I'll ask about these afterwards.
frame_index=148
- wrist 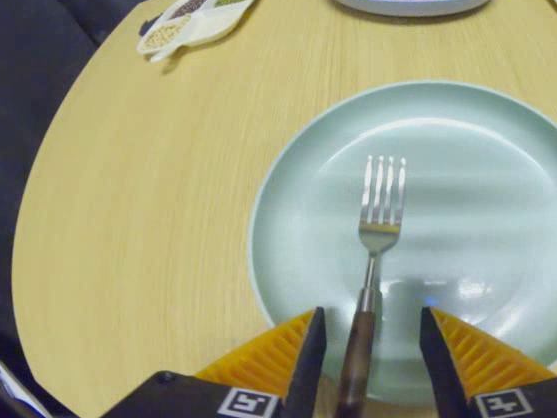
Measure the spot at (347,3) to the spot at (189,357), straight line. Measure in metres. 0.38
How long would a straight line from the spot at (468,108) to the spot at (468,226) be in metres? 0.09
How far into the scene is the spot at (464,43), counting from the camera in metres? 0.21
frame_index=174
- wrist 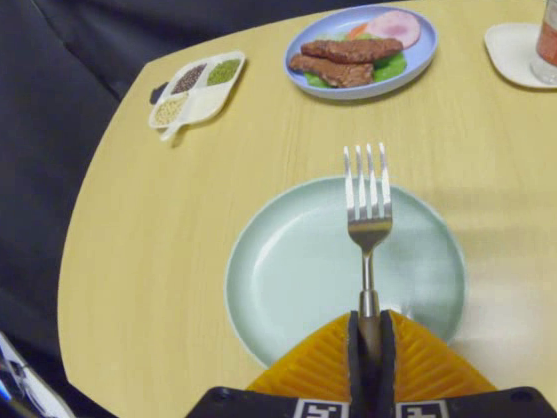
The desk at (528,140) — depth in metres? 0.24
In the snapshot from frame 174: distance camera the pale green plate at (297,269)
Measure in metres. 0.29
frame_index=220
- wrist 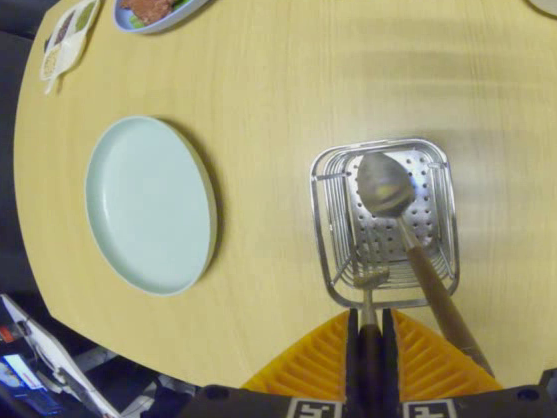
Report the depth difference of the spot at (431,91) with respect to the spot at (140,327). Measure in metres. -0.19
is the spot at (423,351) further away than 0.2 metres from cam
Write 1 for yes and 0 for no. 0
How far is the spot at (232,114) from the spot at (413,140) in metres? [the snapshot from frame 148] 0.15
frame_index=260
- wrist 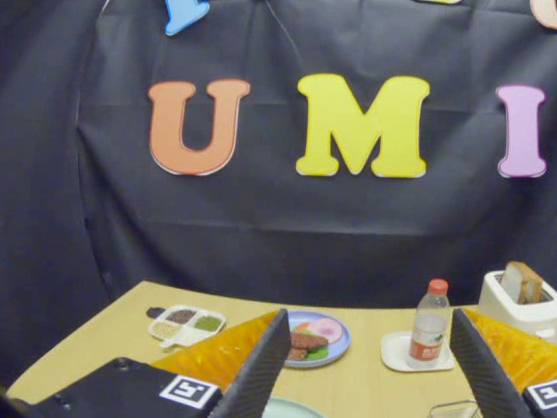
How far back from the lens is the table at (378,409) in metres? 0.42
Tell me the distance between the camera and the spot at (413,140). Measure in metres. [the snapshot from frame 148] 0.19
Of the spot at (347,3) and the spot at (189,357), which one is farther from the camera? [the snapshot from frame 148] spot at (347,3)
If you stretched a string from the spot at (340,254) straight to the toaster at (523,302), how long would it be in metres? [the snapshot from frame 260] 0.50
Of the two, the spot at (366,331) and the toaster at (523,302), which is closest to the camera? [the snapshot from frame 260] toaster at (523,302)
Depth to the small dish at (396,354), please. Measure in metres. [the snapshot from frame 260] 0.56
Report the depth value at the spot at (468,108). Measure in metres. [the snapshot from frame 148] 0.17
